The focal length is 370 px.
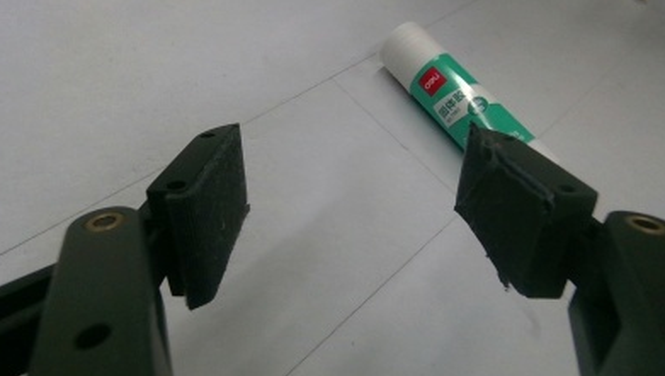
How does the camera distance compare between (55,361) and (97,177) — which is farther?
(97,177)

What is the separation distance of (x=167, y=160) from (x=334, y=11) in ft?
0.435

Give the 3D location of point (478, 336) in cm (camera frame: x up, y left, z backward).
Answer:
(-5.4, -5.3, -13.4)

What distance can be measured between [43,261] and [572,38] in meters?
0.301

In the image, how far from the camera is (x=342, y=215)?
0.151 metres

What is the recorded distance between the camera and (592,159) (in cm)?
18.7

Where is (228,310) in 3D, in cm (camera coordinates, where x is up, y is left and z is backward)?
(-4.2, 3.6, -12.6)

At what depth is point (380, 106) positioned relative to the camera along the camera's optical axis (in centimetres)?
18.4

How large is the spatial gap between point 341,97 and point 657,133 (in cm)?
17.6

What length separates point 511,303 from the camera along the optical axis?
0.142 meters

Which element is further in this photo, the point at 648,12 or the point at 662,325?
the point at 648,12

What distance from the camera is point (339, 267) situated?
0.139 metres

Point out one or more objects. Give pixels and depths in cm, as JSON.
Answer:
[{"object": "glue stick", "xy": [448, 89], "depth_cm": 16.5}]

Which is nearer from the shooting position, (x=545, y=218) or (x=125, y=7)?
(x=545, y=218)

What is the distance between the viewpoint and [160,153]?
0.498 ft

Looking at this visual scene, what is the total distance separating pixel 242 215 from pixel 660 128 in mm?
233

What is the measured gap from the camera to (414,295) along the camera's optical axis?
13.8cm

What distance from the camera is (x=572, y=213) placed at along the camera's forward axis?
0.074 meters
